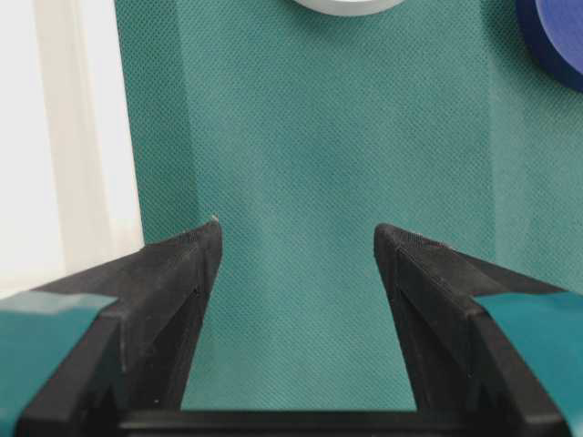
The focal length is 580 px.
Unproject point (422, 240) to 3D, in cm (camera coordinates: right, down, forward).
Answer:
(3.4, 0.6, 14.1)

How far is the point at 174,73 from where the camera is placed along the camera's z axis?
215mm

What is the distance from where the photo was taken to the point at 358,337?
0.720 feet

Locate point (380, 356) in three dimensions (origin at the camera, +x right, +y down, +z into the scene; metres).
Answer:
(0.038, 0.054, 0.220)

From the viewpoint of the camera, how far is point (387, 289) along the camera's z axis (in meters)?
0.152

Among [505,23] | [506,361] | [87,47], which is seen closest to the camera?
[506,361]

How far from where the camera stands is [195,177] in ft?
0.712

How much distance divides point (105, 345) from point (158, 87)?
146 mm

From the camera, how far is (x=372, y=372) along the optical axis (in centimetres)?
22.0

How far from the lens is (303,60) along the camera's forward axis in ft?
0.704

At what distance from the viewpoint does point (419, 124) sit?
0.705 feet

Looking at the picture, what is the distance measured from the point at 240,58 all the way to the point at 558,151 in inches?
4.84

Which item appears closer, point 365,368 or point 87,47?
point 87,47

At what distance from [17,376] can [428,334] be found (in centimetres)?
8.9

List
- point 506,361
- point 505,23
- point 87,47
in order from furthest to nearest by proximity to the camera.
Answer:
point 505,23 > point 87,47 > point 506,361

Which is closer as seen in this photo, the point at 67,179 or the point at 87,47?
the point at 87,47

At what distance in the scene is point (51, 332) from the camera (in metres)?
0.093

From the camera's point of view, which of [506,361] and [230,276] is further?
[230,276]

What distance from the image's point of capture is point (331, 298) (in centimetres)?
21.9

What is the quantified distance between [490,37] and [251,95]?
0.297 feet

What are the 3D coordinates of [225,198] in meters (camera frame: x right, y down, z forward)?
(-0.021, -0.006, 0.217)

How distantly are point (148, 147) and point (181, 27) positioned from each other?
1.82 inches

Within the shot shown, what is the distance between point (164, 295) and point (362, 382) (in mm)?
124
